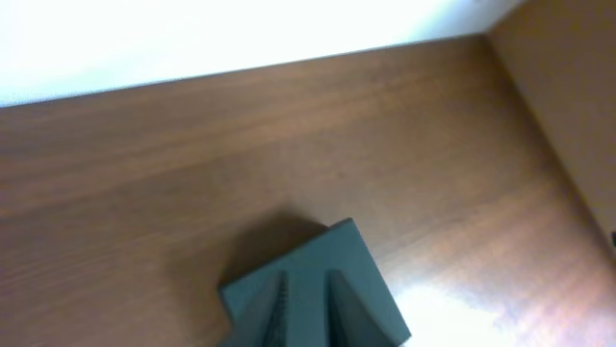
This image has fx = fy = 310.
Input: Is the point at [288, 72] nearer the camera than the point at [156, 151] is? (yes/no)
Output: no
Input: Is the point at [350, 176] nearer the camera than the point at [166, 49] is? (yes/no)
Output: no
Input: Is the point at [543, 214] nearer the camera than the point at [114, 311] is? (yes/no)
Output: no
Input: The point at [473, 169] is how far from the camera? Measure in meters.
Output: 0.699
